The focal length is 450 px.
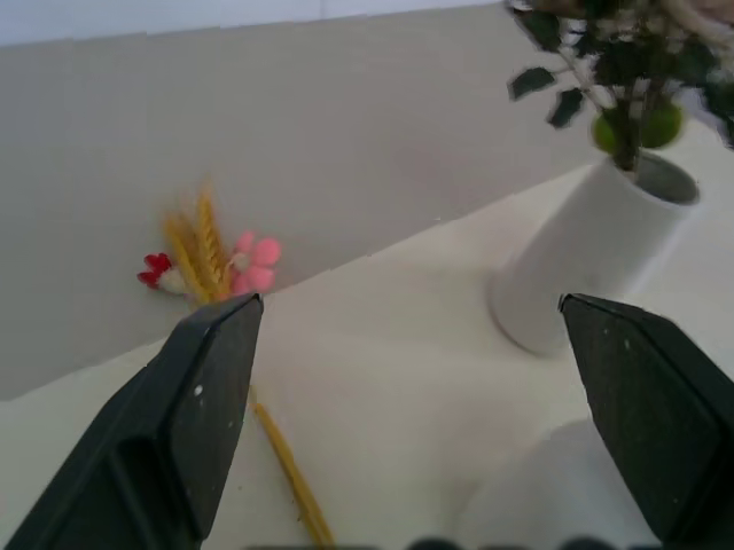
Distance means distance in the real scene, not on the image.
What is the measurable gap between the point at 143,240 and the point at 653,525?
1.080 feet

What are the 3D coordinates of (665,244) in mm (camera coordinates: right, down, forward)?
(164, -18, 245)

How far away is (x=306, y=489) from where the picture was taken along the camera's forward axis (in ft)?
0.789

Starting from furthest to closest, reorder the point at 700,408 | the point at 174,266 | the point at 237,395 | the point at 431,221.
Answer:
the point at 431,221 > the point at 174,266 > the point at 237,395 > the point at 700,408

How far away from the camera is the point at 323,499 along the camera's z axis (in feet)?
0.786

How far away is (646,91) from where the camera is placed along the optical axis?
0.703ft

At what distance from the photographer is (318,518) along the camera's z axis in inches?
9.19

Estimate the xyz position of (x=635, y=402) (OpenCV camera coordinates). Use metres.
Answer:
(0.045, 0.021, 0.075)

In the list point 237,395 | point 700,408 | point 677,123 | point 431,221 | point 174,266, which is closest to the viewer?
point 700,408

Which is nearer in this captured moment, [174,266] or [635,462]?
[635,462]

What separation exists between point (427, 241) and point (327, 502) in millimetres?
220

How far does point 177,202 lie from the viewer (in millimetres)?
349

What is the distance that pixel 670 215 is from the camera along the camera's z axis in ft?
0.763

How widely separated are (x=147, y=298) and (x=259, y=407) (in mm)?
105

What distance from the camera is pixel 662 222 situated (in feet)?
0.774

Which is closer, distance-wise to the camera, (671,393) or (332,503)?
(671,393)

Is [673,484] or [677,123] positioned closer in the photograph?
[673,484]

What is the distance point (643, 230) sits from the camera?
0.796 ft

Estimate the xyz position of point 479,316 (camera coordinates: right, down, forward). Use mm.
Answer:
(86, 30, 342)

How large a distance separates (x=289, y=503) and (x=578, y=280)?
0.213 metres

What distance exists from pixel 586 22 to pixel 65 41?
1.647 feet

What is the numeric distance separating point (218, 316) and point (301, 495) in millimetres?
193

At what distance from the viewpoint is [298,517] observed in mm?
232
